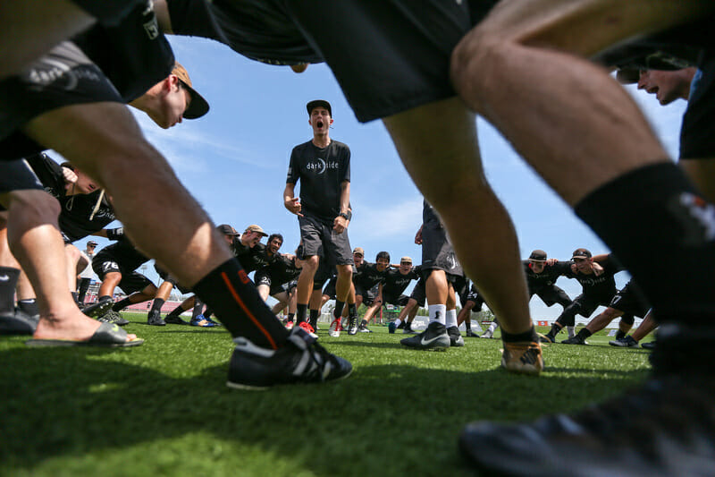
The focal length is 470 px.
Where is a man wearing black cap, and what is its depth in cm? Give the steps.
Location: (321, 207)
Opposite edges: (312, 330), (319, 99)
Apparent size = √((319 − 312)² + (330 − 99)²) = 231 px
Real size ≈ 166.1 cm
Distance = focal length × real size / apparent size = 470 × 166.1 / 231 = 338.0 cm
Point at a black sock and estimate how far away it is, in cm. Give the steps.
Location: (240, 305)
Opposite edges: (209, 273), (279, 345)
Apparent size = √((279 − 209)² + (345 − 273)²) = 100 px
Real size ≈ 19.5 cm
Distance = focal length × real size / apparent size = 470 × 19.5 / 100 = 91.7 cm
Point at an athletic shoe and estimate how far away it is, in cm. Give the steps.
Location: (284, 363)
Opposite edges: (229, 366), (349, 362)
Apparent size = √((349 − 229)² + (366 − 362)²) = 120 px
Real size ≈ 23.7 cm
Distance = focal length × real size / apparent size = 470 × 23.7 / 120 = 92.8 cm
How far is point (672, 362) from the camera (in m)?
0.553
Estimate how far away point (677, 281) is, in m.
0.539
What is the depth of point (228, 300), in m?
0.908
